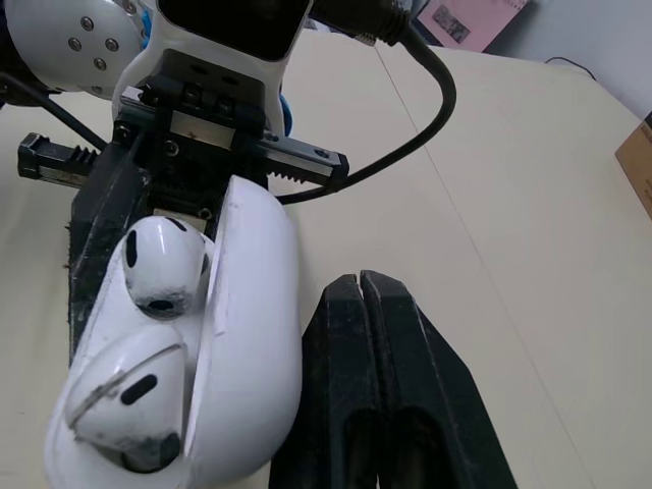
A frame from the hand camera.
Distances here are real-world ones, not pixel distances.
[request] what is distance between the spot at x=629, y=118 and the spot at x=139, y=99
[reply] Roughly 0.733 meters in a straight line.
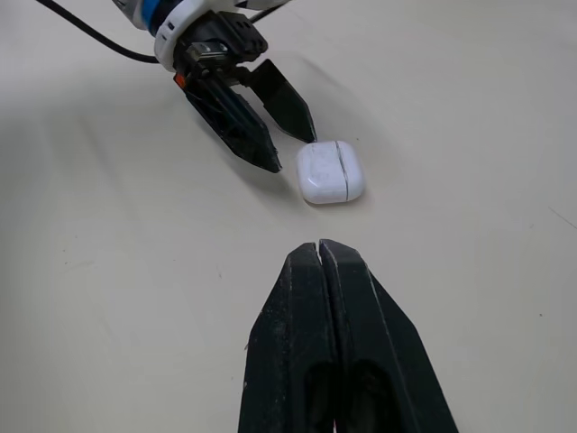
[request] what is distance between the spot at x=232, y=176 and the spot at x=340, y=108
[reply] Roughly 0.117 meters in a straight line.
